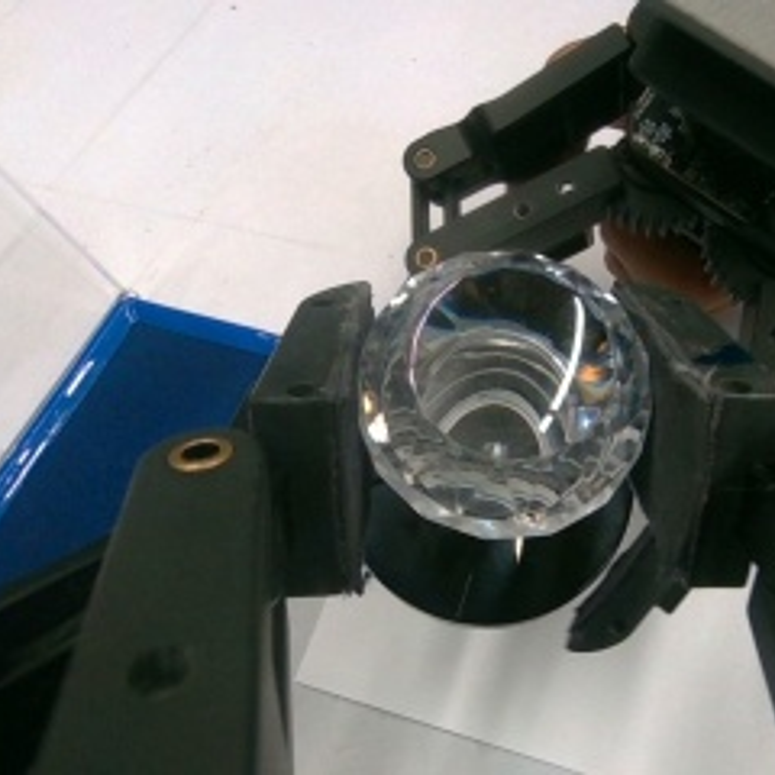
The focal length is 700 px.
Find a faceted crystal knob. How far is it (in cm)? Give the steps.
Pixel: (505, 379)
Edge pixels: (503, 253), (503, 537)
Apparent size = 537 - 253 = 284 px
True size ≈ 4.0 cm
Distance from the camera = focal length × true size / apparent size = 700 × 4.0 / 284 = 9.9 cm
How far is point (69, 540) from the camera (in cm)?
20.1
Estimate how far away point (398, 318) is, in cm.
9.9
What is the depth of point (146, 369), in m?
0.233
